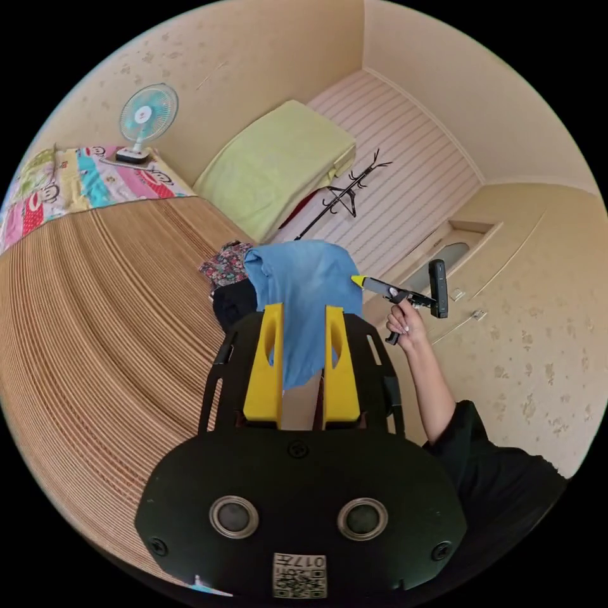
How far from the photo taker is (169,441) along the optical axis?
196 mm

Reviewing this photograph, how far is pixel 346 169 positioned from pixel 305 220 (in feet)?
2.217

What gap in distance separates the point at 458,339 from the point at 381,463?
1.096 meters

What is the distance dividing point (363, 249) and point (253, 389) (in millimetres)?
2096

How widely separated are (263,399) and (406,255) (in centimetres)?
232.8

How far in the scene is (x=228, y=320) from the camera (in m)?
0.424

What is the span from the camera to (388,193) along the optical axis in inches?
61.41

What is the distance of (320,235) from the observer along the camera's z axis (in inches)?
72.20

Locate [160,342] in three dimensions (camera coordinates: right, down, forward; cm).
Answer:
(-29.9, 6.5, 29.2)

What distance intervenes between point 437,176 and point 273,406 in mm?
2565

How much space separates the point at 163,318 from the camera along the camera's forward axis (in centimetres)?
32.3

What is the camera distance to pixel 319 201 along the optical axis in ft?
5.250

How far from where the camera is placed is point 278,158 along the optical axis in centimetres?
115.0

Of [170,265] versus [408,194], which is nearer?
[170,265]

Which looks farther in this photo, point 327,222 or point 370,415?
point 327,222

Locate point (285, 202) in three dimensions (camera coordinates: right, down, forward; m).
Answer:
(-0.176, -0.907, 1.352)

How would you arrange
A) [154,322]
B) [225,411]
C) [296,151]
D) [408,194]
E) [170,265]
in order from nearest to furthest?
[225,411]
[154,322]
[170,265]
[296,151]
[408,194]

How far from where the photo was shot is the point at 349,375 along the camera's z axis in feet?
0.251

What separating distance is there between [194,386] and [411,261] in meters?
2.303

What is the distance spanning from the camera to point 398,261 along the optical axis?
194.7 cm

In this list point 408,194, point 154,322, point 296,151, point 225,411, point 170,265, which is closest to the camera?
point 225,411

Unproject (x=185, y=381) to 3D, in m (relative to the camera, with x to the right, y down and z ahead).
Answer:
(-0.237, 0.140, 0.290)

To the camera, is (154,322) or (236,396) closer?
(236,396)
